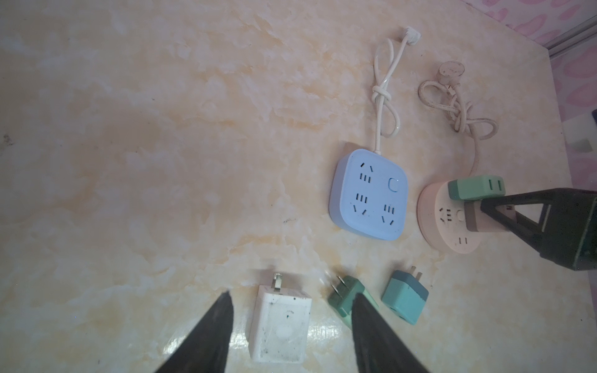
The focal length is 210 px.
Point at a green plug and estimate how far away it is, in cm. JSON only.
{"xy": [479, 187], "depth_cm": 27.5}
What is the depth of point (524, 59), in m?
0.493
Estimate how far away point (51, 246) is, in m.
0.182
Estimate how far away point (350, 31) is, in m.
0.333
